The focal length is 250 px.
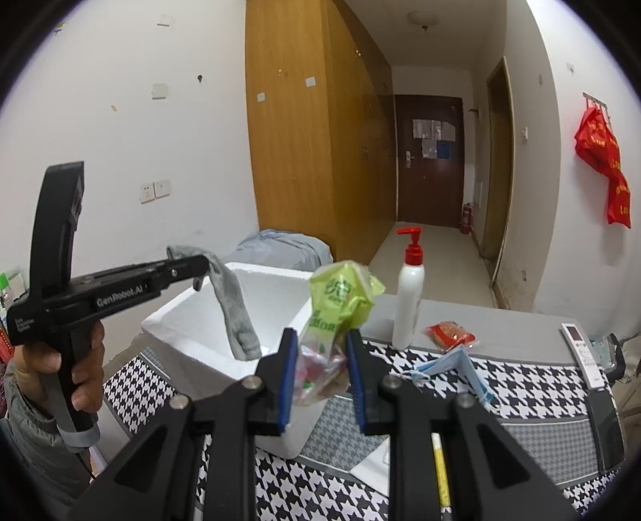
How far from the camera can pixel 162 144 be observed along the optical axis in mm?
901

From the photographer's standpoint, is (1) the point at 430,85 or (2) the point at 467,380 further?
(1) the point at 430,85

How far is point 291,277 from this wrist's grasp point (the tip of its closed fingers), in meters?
0.182

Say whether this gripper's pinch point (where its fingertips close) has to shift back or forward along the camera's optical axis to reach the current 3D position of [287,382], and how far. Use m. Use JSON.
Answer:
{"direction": "back", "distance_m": 0.048}

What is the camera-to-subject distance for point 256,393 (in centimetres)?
7.2

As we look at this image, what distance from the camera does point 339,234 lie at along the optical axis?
1.574 meters

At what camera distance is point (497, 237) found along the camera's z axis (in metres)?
2.189

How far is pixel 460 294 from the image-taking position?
1.827 m

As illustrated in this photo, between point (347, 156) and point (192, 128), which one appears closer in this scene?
point (192, 128)

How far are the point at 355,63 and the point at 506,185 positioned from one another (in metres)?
1.906

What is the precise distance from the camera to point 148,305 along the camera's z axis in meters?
1.004

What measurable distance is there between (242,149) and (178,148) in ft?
1.637

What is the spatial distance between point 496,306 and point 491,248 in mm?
1019

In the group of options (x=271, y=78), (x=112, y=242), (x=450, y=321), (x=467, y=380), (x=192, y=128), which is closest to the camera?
(x=467, y=380)

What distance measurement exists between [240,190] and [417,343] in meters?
1.460

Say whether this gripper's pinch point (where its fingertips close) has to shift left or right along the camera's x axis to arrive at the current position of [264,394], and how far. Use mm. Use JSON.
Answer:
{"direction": "left", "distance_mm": 20}

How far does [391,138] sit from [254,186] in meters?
2.285

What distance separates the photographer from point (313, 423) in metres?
0.263

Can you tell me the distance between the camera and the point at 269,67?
3.755 feet

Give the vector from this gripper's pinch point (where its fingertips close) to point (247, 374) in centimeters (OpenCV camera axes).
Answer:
(-5.5, 3.8, 3.5)

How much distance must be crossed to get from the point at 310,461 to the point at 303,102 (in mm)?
1567

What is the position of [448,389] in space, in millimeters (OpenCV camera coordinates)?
(188, 172, 297)

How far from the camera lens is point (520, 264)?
125.6cm

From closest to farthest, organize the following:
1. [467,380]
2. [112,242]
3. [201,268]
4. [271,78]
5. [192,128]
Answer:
[201,268] → [467,380] → [112,242] → [192,128] → [271,78]

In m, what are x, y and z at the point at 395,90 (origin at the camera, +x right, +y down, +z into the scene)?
(1.124, -2.748, 2.836)

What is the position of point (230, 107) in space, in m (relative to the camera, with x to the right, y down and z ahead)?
(-0.573, -1.048, 1.220)

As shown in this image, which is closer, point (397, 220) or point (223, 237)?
point (223, 237)
